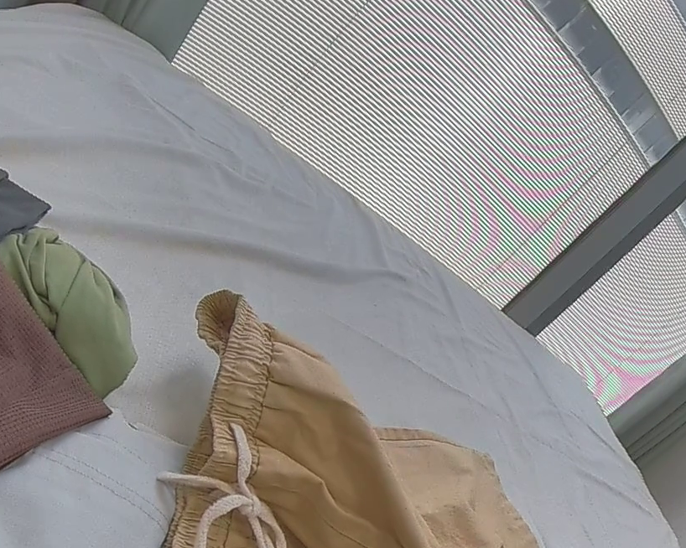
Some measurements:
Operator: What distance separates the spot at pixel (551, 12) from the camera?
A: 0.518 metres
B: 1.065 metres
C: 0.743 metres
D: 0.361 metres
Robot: B: 1.065 metres
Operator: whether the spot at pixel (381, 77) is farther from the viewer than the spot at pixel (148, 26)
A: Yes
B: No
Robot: A: Yes
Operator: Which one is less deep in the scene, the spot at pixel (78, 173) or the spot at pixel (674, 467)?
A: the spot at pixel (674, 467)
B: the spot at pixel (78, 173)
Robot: B: the spot at pixel (78, 173)
